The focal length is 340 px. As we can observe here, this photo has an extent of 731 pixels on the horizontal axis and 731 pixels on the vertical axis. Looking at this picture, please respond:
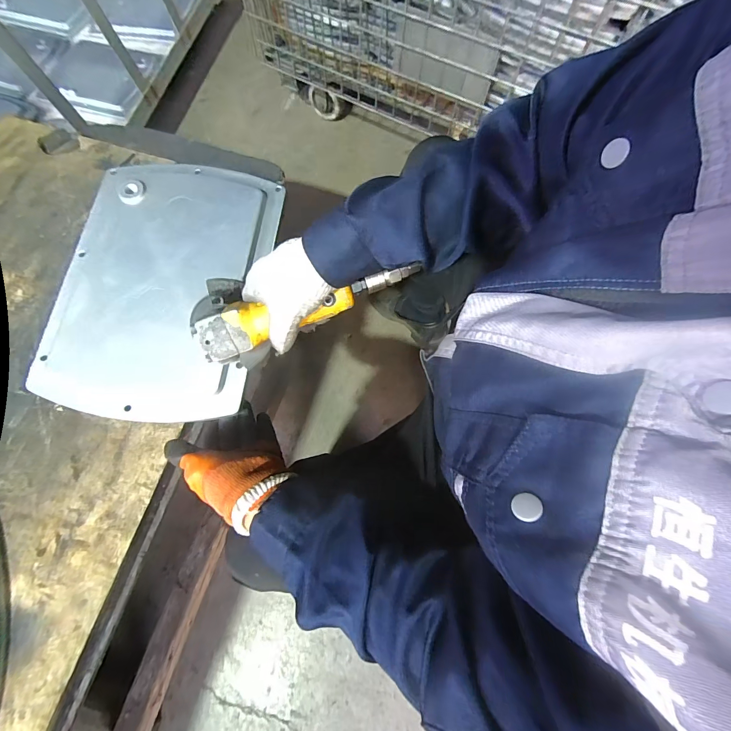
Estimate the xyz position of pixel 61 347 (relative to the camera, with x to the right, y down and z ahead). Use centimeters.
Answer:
(-38.9, -2.3, 44.0)

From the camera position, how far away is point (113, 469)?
1.341 ft

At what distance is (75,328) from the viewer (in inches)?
17.58

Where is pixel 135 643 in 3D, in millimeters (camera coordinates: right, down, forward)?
(-478, 577, 713)

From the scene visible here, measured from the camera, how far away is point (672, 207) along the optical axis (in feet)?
0.542

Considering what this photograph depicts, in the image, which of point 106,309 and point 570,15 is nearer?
point 106,309

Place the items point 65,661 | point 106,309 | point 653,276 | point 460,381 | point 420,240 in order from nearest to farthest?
point 653,276
point 460,381
point 420,240
point 65,661
point 106,309

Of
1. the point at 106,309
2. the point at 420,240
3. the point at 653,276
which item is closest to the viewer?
the point at 653,276

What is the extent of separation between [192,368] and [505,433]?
0.382 m

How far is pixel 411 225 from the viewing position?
0.921 ft

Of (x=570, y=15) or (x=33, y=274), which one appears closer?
(x=33, y=274)

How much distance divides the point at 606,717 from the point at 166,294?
52.9cm

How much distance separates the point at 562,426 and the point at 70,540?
1.670 ft

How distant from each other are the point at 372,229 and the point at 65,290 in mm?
450

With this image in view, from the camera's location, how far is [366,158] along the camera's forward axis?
1.100 metres

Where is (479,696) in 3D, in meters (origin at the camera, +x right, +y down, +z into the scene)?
(0.067, 0.196, 0.203)

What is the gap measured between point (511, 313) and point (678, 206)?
86 millimetres

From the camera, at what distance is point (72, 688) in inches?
14.36

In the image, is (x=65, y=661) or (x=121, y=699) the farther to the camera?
(x=121, y=699)

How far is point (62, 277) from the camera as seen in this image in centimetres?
47.8

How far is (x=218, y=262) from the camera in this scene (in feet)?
1.501

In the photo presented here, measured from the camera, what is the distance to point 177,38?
3.715 ft
